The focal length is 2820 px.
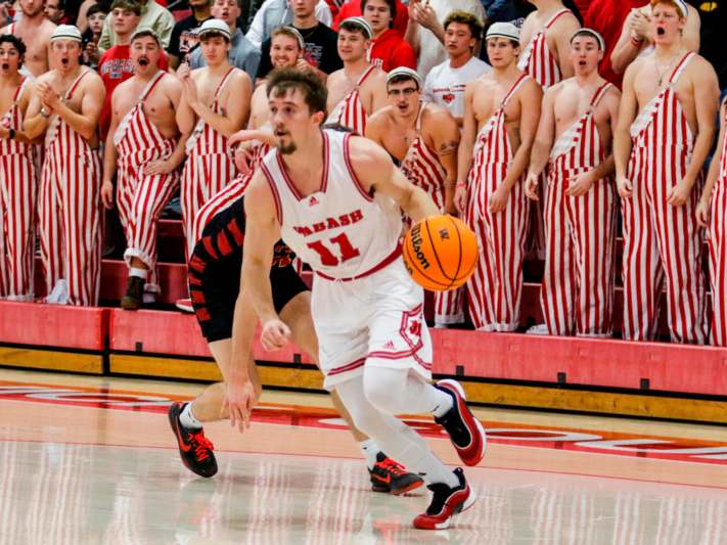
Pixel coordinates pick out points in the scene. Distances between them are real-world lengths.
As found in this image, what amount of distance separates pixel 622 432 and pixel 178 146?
5534 millimetres

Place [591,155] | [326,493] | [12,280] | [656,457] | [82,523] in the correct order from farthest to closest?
[12,280]
[591,155]
[656,457]
[326,493]
[82,523]

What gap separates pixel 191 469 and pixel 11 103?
10.6 meters

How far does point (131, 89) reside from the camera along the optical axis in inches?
863

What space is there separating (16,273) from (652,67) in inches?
263

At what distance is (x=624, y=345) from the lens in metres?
18.5

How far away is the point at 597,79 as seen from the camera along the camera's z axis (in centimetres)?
1906

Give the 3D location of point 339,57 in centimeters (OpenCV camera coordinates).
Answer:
(-18, -163, 2134)

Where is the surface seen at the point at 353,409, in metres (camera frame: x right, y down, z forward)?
(-0.04, 0.54, 11.07)

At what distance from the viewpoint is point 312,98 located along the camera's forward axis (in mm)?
10758

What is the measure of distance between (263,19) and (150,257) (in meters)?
2.72

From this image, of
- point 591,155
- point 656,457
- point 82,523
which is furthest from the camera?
point 591,155

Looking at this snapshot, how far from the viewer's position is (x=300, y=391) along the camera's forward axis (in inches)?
819

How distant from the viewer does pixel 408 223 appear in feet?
65.1

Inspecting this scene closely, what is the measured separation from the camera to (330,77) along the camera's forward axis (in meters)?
20.7

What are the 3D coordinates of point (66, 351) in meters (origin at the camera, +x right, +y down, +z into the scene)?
(-2.35, 0.62, 22.33)

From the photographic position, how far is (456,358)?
19.6 meters

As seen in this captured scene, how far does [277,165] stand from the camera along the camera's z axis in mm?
10937

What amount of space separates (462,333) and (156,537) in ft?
32.3

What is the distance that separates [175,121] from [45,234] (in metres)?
1.57

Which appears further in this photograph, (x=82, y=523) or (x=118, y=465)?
(x=118, y=465)

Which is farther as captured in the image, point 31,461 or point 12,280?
point 12,280
